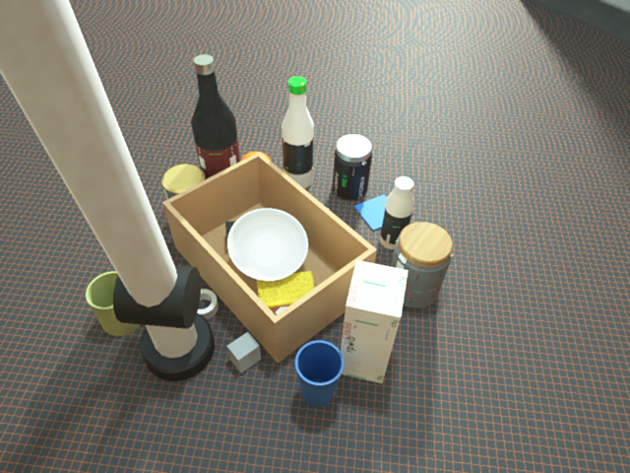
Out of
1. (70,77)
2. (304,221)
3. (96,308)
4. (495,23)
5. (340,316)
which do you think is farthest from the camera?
(495,23)

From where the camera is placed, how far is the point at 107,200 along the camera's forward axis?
1.566 ft

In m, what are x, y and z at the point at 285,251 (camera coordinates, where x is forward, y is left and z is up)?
(0.884, 0.050, -0.026)

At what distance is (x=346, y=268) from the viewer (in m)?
0.762

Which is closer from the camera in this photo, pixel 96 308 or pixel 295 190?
pixel 96 308

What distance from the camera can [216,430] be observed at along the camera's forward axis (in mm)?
723

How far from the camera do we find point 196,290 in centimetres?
70.0

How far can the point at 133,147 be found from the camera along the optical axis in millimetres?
1114

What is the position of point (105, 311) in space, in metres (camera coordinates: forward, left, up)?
(0.761, 0.312, -0.112)

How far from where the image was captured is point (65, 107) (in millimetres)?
389

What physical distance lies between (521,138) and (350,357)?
0.717 m

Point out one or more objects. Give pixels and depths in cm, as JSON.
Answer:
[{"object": "cup", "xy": [319, 370], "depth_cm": 75.4}, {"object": "block", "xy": [244, 352], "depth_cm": 75.4}]

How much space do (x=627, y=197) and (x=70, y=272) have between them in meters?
1.088

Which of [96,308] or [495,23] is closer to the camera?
[96,308]

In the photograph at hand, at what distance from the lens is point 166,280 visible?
0.624 meters

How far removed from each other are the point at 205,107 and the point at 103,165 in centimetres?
41.8

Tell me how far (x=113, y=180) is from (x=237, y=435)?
0.423 m

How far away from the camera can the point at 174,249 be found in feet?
3.058
